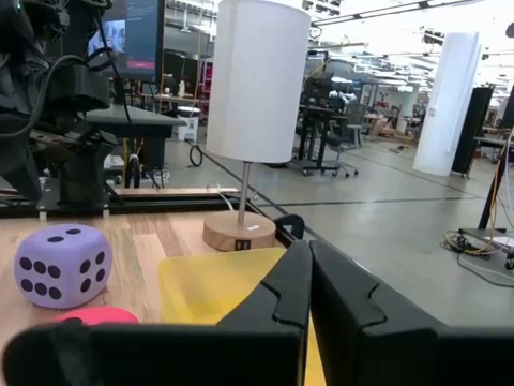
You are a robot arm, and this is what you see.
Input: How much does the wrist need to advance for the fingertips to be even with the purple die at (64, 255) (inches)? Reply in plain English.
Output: It's 10.0 inches.
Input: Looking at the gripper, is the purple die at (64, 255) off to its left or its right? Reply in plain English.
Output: Left, no doubt.
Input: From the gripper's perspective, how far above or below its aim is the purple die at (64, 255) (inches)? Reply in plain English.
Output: Estimate: 6.0 inches down.
